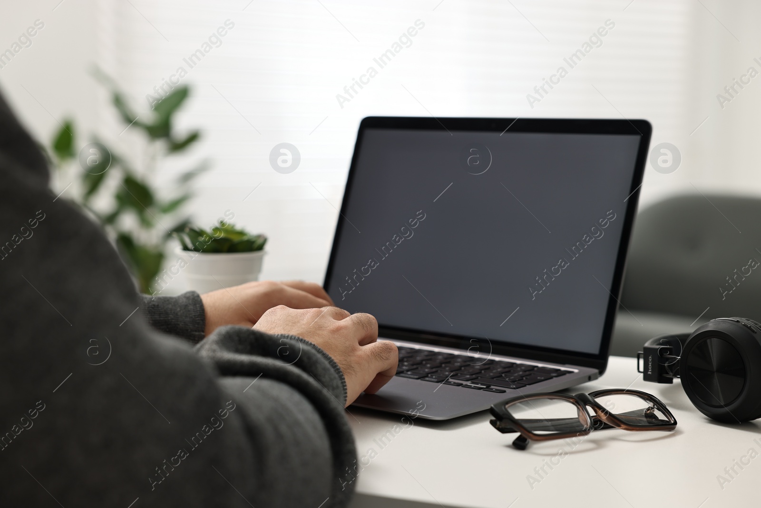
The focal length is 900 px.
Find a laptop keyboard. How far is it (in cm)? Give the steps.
Location: (471, 370)
Opposite edges: (399, 364), (570, 372)
Span in the image = √((570 - 399)² + (372 - 364)²) = 171 px
Real span ≈ 13.8 cm
Depth = focal length × real span / span in the image = 900 × 13.8 / 171 = 72.6 cm
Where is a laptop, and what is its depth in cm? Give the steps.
Location: (486, 254)
Opposite edges: (354, 402), (646, 121)
Span in the image = √((646 - 354)² + (402 - 121)²) = 405 px
Real span ≈ 36.2 cm
Depth = focal length × real span / span in the image = 900 × 36.2 / 405 = 80.4 cm
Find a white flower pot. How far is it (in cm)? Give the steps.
Location: (220, 269)
Opposite edges: (182, 271), (261, 266)
Span in the image = √((261 - 182)² + (271 - 266)²) = 79 px
Real span ≈ 8.2 cm
Depth = focal length × real span / span in the image = 900 × 8.2 / 79 = 93.4 cm
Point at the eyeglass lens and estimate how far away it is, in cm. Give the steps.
Location: (550, 415)
Opposite edges: (507, 410), (590, 422)
Span in the image = √((590 - 507)² + (422 - 410)²) = 84 px
Real span ≈ 5.8 cm
Depth = focal length × real span / span in the image = 900 × 5.8 / 84 = 62.1 cm
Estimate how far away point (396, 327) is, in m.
0.845
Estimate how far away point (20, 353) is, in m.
0.449
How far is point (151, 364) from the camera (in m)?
0.459
